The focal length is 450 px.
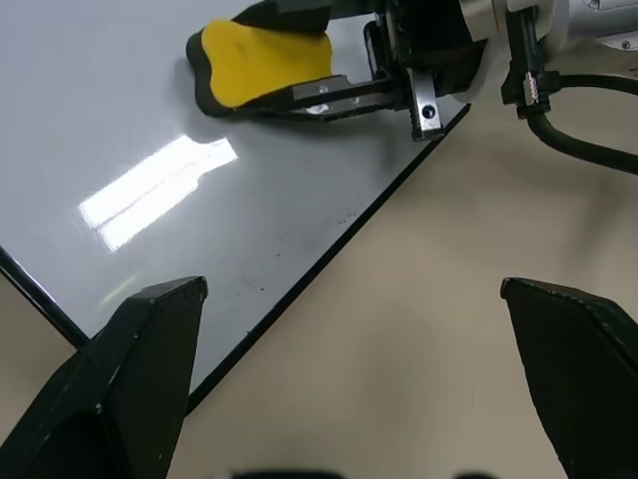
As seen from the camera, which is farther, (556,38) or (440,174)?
(440,174)

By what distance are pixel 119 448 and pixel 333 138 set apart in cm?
19.8

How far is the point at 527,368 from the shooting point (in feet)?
0.306

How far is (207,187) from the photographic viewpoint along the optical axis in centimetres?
19.3

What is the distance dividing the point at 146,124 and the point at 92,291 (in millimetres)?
72

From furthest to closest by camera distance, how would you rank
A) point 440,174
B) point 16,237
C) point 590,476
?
point 440,174
point 16,237
point 590,476

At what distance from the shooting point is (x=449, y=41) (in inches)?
7.28

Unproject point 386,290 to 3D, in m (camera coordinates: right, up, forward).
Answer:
(0.033, -0.025, 0.221)

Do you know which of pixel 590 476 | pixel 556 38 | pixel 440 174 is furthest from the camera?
pixel 440 174

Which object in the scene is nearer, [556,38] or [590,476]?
[590,476]

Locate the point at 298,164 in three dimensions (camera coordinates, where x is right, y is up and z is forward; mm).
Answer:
(-10, 36, 221)

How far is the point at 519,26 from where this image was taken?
0.164 meters

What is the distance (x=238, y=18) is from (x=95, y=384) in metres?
0.176

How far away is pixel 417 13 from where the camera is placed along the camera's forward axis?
0.614ft

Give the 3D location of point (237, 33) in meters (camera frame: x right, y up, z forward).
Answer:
(-0.034, 0.086, 0.189)

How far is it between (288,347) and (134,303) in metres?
0.125

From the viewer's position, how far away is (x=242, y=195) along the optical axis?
200mm

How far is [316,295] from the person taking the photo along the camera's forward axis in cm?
21.2

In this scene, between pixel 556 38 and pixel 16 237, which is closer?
pixel 16 237

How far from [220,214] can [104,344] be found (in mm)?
128

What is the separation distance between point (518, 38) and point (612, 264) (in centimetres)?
14.9

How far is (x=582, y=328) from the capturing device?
75 mm

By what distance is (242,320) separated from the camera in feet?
0.599
